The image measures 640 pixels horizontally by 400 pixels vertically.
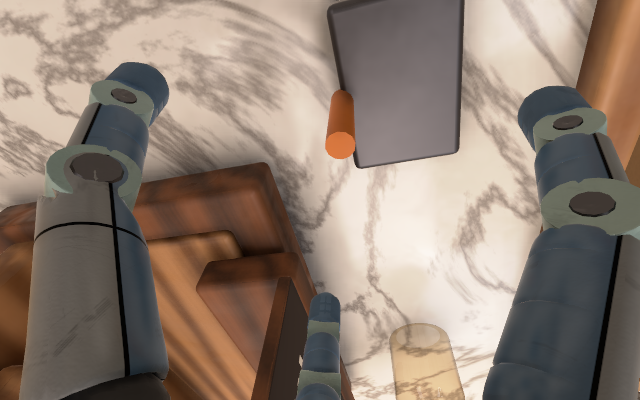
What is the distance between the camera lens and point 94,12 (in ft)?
0.790

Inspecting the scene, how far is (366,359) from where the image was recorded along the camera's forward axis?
535 mm

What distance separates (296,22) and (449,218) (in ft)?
0.810

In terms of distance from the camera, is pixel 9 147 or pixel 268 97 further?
pixel 9 147

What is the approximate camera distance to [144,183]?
0.328 metres

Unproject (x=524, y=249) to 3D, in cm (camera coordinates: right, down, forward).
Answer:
(23.8, 5.8, 35.5)

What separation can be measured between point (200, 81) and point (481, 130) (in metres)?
0.253

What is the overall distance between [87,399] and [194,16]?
0.875ft

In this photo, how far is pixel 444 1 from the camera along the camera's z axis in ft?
0.640

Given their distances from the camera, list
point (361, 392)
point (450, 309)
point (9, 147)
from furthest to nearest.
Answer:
point (361, 392) → point (450, 309) → point (9, 147)

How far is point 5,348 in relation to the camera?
27.6 centimetres

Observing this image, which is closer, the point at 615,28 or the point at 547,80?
the point at 615,28

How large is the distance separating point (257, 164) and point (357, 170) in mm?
100

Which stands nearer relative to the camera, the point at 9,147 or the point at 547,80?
the point at 547,80

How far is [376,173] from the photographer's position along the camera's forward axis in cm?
30.9

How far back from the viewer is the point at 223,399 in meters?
0.522

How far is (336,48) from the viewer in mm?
217

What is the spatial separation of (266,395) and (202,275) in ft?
0.478

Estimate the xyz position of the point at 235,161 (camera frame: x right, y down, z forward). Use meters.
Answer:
(-0.087, -0.040, 0.313)

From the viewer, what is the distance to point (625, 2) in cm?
19.2

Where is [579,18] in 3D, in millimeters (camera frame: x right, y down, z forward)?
(187, -131, 220)

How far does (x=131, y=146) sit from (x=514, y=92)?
28.3 centimetres

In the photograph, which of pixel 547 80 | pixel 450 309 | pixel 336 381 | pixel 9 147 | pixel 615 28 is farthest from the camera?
pixel 450 309
